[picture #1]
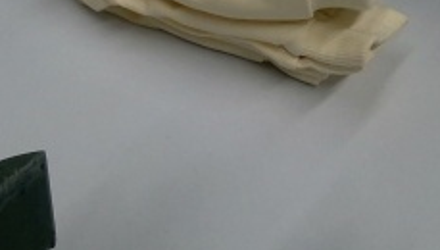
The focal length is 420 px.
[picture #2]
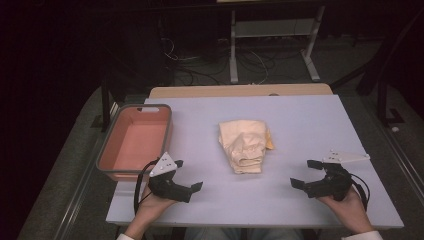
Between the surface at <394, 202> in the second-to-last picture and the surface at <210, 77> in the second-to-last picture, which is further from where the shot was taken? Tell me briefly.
Probably the surface at <210, 77> in the second-to-last picture.

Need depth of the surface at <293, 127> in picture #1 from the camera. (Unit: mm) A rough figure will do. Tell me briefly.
Its depth is about 218 mm.

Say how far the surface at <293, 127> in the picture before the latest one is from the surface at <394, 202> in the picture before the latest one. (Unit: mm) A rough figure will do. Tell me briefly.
Somewhere around 61 mm.

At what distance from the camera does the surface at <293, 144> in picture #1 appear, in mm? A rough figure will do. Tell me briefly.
Its depth is about 209 mm.

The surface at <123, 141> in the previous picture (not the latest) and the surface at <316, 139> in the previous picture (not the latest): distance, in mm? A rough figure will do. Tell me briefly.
Looks like 96 mm.

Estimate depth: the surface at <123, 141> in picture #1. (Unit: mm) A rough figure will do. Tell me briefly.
It's about 200 mm away.

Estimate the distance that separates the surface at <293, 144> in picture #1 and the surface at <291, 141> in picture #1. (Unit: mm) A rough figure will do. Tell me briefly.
Looks like 3 mm.

